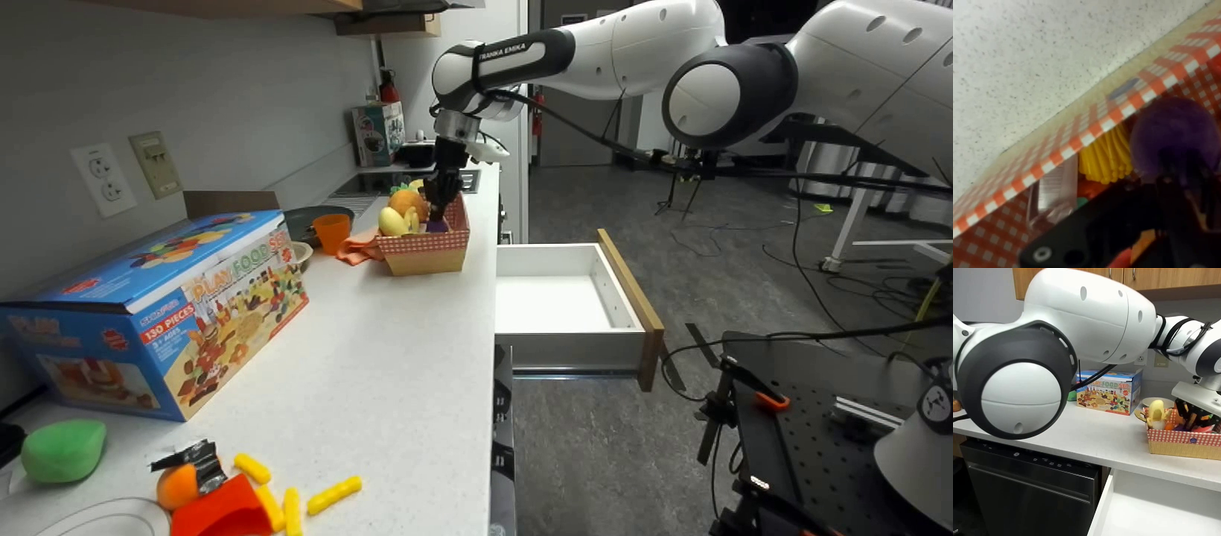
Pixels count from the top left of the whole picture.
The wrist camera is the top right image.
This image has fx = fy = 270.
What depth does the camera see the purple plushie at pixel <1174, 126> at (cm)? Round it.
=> 16 centimetres.
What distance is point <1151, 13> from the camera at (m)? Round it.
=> 0.18 metres.
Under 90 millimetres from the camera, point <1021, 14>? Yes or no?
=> No.
